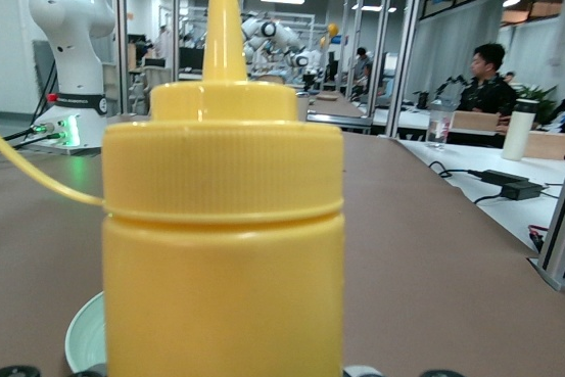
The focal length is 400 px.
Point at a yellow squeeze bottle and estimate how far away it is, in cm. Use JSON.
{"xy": [224, 258], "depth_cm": 7.7}
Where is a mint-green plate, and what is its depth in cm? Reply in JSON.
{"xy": [84, 334], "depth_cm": 35.0}
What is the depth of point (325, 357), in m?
0.092
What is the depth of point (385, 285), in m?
0.509
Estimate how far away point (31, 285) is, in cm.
44.8
